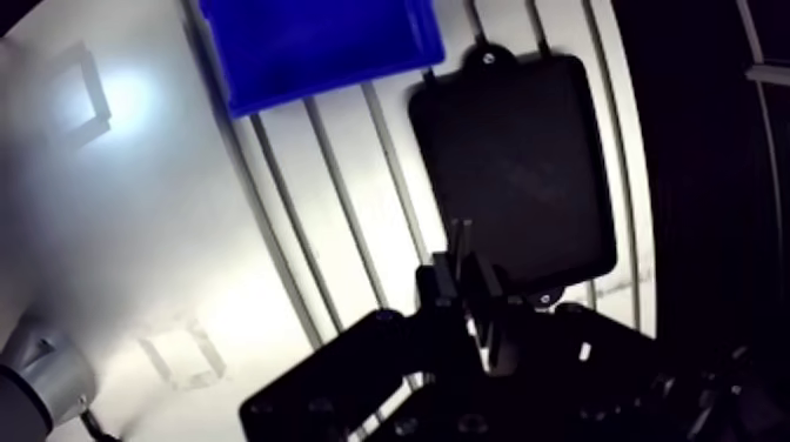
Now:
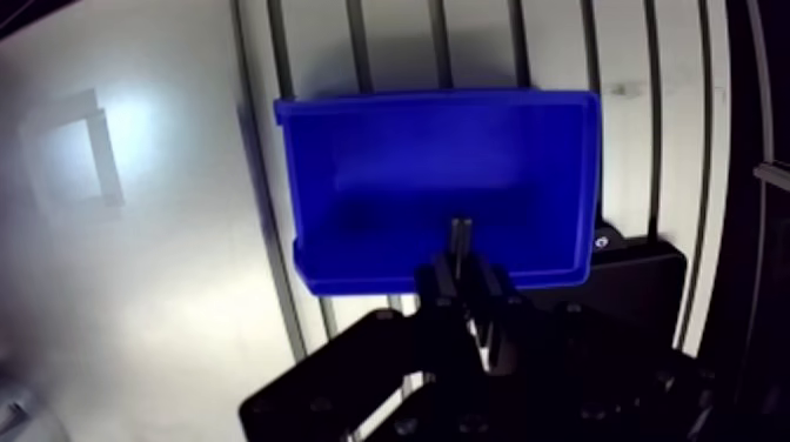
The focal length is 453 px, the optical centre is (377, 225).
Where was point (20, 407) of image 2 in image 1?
[47, 343]
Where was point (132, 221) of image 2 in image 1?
[117, 130]
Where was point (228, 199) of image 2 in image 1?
[183, 89]
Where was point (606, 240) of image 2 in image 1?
[493, 56]
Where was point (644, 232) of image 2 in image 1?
[535, 47]
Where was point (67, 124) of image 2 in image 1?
[64, 71]
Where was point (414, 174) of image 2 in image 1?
[314, 35]
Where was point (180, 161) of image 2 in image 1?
[146, 71]
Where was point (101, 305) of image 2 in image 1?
[101, 214]
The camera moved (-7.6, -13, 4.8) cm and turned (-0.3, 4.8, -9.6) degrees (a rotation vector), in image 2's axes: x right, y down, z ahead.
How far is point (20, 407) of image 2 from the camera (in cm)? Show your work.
Match in image 1: (47, 343)
Lens distortion: too large to triangulate
Depth ≈ 35.2 cm
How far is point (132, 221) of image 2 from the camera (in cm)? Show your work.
Match in image 1: (117, 130)
Lens distortion: too large to triangulate
Depth ≈ 29.6 cm
